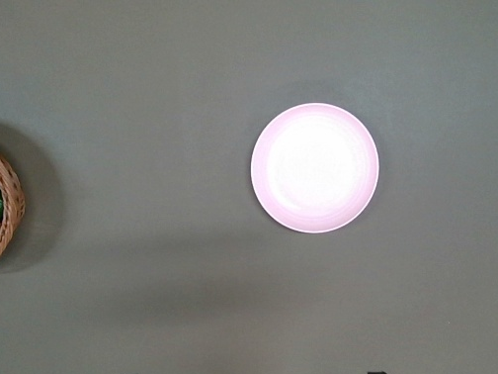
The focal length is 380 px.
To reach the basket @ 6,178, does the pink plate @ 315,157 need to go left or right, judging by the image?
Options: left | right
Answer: left
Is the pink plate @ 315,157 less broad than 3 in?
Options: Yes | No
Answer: No
